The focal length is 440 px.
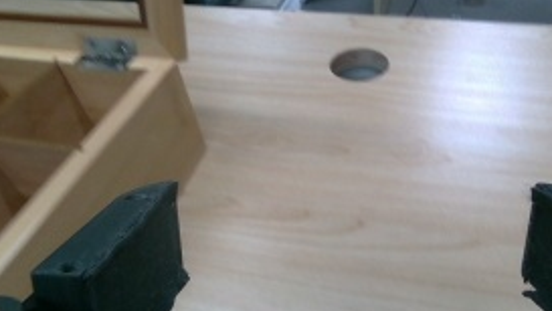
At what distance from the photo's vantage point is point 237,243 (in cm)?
25.9

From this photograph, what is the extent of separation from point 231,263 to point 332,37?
0.246 meters

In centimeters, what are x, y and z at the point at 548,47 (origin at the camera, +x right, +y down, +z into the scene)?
(22.8, -9.1, 35.1)

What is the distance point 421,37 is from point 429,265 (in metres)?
0.236

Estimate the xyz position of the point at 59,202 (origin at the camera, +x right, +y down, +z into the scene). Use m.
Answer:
(-0.094, 0.021, 0.200)

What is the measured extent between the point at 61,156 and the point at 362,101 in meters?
0.206

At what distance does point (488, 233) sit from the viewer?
235 mm

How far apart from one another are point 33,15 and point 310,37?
22.0cm

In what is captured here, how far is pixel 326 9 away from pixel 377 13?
0.807ft

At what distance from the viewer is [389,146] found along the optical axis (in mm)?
296

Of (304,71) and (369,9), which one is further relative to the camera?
(369,9)

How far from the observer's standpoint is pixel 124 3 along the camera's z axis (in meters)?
0.272

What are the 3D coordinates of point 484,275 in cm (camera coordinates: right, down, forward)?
(10.9, 6.3, 21.7)

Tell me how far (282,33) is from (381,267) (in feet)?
0.877

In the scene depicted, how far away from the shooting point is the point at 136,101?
0.245 m

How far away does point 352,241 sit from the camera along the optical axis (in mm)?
246

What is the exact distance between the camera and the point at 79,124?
1.024 ft

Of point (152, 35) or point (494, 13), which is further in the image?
point (494, 13)

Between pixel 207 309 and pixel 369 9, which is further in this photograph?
pixel 369 9

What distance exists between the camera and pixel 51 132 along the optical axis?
0.953 feet

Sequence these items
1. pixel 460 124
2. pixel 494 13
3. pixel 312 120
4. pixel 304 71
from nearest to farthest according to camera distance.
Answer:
pixel 460 124, pixel 312 120, pixel 304 71, pixel 494 13

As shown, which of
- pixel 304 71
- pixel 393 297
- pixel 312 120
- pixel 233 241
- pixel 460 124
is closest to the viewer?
pixel 393 297

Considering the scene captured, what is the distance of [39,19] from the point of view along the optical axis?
0.297 meters
